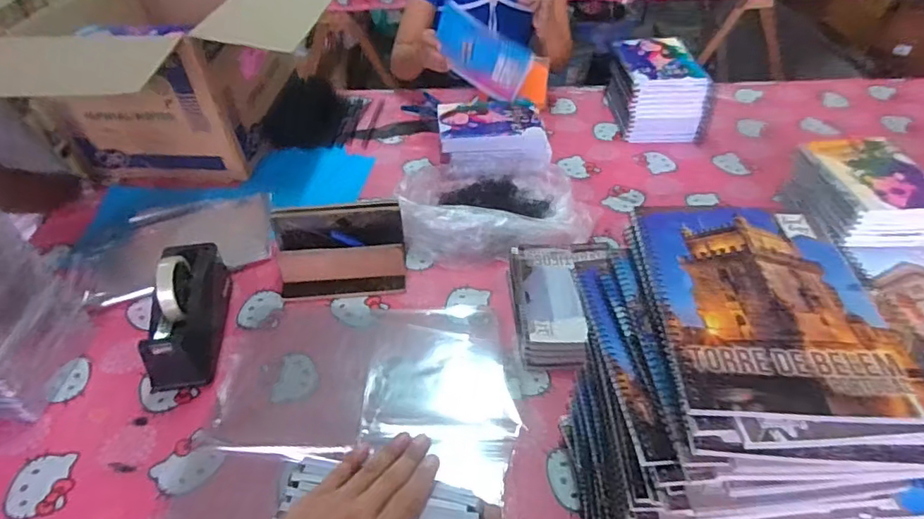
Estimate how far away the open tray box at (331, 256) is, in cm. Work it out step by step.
Edges: (275, 257), (405, 257)
True span ~ 20.3 cm
Span in pixels = 405 - 275 = 130 px
Focal length ~ 540 px
Distance = focal length * true span / span in pixels = 540 * 20.3 / 130 = 84.3 cm
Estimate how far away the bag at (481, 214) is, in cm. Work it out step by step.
Edges: (401, 229), (591, 214)
True span ~ 33.5 cm
Span in pixels = sqrt((591 - 401)**2 + (229 - 214)**2) = 191 px
Distance = focal length * true span / span in pixels = 540 * 33.5 / 191 = 94.7 cm
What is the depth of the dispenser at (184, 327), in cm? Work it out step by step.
Edges: (202, 243), (169, 391)
True span ~ 21.0 cm
Span in pixels = sqrt((202 - 169)**2 + (391 - 243)**2) = 152 px
Distance = focal length * true span / span in pixels = 540 * 21.0 / 152 = 74.6 cm
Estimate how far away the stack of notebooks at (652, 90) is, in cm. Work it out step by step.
Edges: (605, 90), (712, 90)
True span ~ 23.6 cm
Span in pixels = 712 - 605 = 107 px
Distance = focal length * true span / span in pixels = 540 * 23.6 / 107 = 119.1 cm
